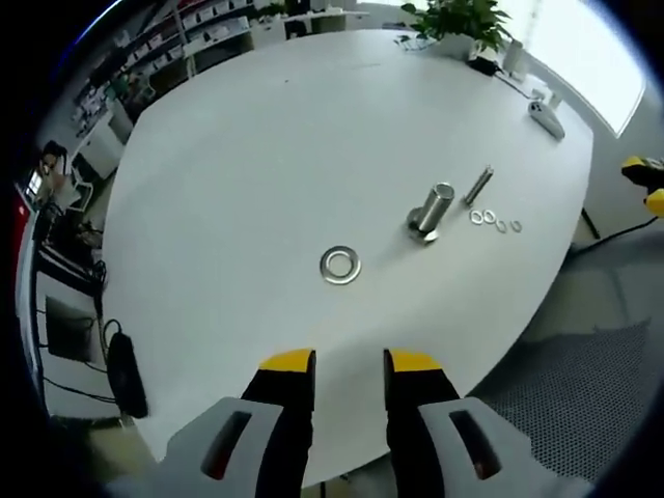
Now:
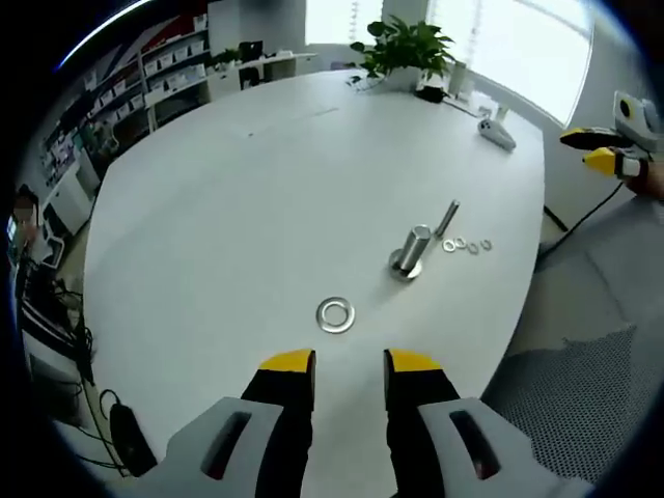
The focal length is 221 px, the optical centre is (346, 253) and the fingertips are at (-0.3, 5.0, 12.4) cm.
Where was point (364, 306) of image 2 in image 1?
[372, 260]
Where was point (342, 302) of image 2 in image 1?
[349, 253]
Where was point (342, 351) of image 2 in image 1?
[344, 304]
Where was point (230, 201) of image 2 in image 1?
[256, 145]
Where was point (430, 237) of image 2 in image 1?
[452, 198]
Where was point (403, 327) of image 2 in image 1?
[411, 291]
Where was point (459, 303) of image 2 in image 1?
[474, 279]
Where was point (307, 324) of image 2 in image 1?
[310, 272]
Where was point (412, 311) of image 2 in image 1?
[423, 276]
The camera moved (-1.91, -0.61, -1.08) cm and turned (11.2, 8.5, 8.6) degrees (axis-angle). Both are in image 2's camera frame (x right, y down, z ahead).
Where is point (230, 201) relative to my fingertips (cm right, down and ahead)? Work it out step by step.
Match in image 1: (256, 145)
Lens distortion: too large to triangulate
Depth by eye ≈ 28.8 cm
Right of the camera ≈ -17.1 cm
Down from the camera ≈ -7.6 cm
Offset = (right, down, depth) - fingertips = (-17.1, -7.6, 28.8) - (-0.3, 5.0, 12.4) = (-16.8, -12.6, 16.4) cm
Would the fingertips close on that exact spot? no
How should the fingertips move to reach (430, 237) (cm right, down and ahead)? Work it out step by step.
Match in image 1: (452, 198)
Lens distortion: too large to triangulate
Depth by eye ≈ 18.1 cm
Right of the camera ≈ 7.2 cm
Down from the camera ≈ -1.4 cm
Offset = (right, down, depth) - fingertips = (7.2, -1.4, 18.1) - (-0.3, 5.0, 12.4) = (7.5, -6.4, 5.7) cm
Would the fingertips close on that exact spot? no
